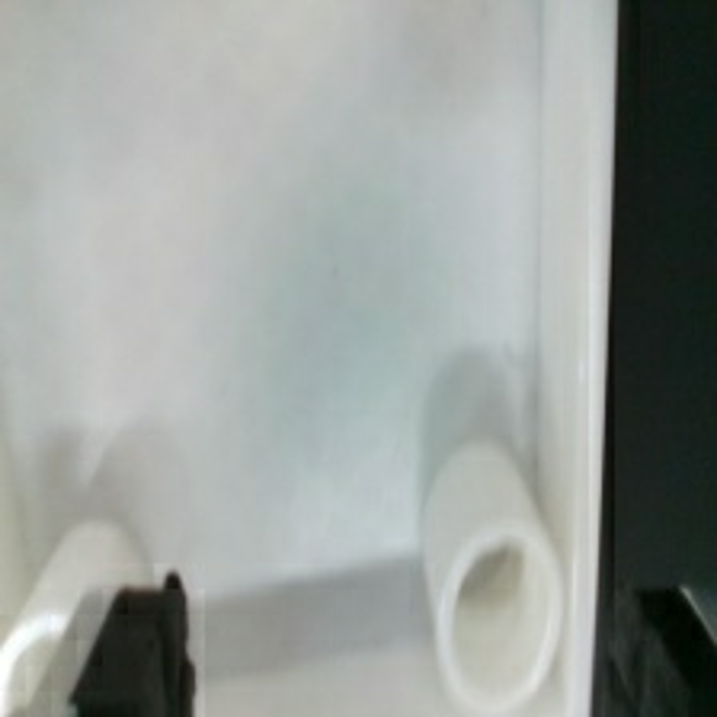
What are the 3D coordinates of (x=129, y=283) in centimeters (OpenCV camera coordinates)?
(-6.5, -1.1, 14.2)

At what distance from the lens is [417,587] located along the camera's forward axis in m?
0.166

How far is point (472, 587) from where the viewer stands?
16.5cm

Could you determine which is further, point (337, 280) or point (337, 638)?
point (337, 638)

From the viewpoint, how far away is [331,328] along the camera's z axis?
5.84 inches

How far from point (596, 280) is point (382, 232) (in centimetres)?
6.0

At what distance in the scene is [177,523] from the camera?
0.156 m

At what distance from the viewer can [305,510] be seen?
0.159 m

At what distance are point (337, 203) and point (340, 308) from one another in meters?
0.017

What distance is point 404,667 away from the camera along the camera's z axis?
0.171 metres

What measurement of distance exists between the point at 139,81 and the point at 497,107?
0.314 feet

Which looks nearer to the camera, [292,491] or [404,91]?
[404,91]

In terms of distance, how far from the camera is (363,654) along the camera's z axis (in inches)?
6.67

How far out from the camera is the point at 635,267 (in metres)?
0.149

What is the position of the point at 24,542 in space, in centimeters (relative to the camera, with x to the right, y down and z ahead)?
(-10.1, 3.2, 15.1)

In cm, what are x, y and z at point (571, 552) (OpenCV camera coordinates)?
(6.2, 3.4, 15.2)

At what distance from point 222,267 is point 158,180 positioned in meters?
0.021

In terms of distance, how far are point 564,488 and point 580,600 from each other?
2.0 cm

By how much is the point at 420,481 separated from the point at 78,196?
108mm

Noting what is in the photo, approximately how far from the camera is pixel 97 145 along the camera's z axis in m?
0.135
